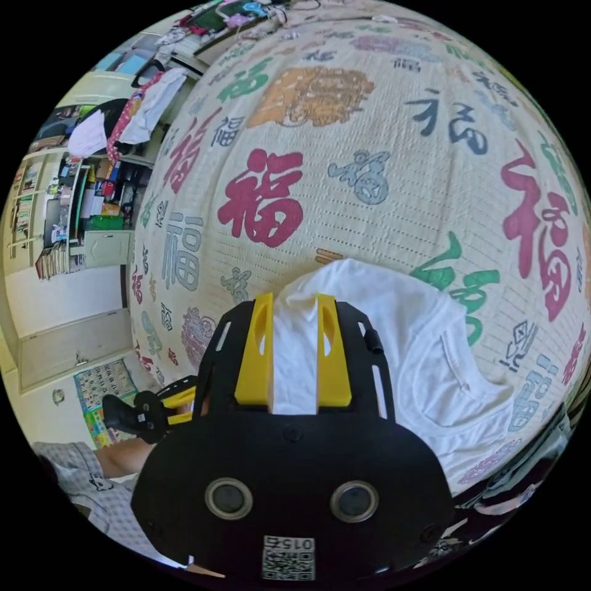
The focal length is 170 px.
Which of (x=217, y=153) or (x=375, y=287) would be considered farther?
(x=217, y=153)

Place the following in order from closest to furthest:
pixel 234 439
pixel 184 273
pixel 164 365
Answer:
pixel 234 439 → pixel 184 273 → pixel 164 365

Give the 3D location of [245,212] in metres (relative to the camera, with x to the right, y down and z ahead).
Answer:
(-0.068, -0.116, 0.205)

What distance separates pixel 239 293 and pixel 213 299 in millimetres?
60

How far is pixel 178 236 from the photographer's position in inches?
10.94

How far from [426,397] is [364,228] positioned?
203mm

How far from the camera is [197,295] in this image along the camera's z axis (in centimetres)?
27.5

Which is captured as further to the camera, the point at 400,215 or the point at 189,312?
the point at 189,312

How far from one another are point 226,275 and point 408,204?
0.24 meters

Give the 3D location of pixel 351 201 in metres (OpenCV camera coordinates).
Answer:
(0.055, -0.100, 0.153)

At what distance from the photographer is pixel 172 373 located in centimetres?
41.6

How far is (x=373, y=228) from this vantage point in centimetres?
15.0

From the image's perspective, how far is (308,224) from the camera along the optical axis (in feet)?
0.58

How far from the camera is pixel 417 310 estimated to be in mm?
138

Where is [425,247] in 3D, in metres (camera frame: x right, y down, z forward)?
(0.120, -0.050, 0.131)

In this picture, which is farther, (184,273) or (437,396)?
(184,273)

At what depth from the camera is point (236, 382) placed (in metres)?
0.06

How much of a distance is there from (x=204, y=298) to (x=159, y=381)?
0.53 meters

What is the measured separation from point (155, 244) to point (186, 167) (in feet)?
0.65

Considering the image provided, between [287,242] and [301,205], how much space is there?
0.05 metres

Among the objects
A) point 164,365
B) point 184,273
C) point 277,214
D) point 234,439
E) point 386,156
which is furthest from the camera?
point 164,365

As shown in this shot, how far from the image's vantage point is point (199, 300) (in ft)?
0.90

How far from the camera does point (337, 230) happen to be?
16.5 cm
